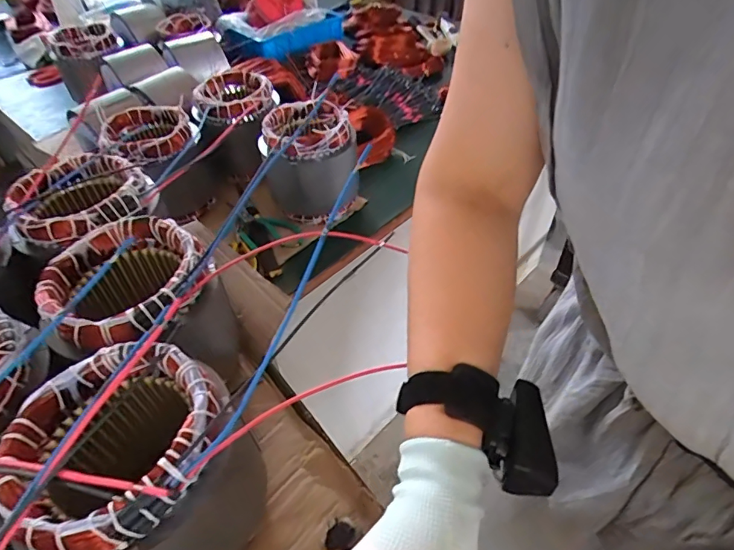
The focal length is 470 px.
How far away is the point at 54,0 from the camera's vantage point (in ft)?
5.00

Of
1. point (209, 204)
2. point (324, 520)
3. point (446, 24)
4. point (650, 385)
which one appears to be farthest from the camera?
point (446, 24)

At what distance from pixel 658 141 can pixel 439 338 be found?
0.18 meters

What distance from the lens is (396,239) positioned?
2.760ft

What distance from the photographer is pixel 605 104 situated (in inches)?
8.40

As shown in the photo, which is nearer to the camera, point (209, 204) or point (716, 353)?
point (716, 353)

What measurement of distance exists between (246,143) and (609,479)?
30.04 inches

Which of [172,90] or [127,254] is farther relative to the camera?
[172,90]

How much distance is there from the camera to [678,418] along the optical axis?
26.8 centimetres

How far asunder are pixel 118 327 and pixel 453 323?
0.26 metres

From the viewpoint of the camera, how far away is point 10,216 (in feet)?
1.48

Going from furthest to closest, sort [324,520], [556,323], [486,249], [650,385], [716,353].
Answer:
1. [556,323]
2. [324,520]
3. [486,249]
4. [650,385]
5. [716,353]

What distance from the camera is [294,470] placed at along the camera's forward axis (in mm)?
446

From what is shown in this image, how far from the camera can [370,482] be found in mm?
1214

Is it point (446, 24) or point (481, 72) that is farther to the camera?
point (446, 24)

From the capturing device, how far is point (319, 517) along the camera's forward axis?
41.6 centimetres

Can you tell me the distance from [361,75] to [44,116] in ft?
2.74

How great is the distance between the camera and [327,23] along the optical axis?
132.4 cm

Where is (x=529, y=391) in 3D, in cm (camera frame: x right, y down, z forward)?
(11.2, 8.0, 32.4)

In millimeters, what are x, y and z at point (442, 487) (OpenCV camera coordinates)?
(41, 115, 254)

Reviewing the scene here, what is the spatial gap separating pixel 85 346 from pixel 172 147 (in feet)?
1.47

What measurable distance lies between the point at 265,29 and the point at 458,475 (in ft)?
4.41

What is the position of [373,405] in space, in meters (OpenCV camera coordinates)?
(0.018, 0.341, 1.222)
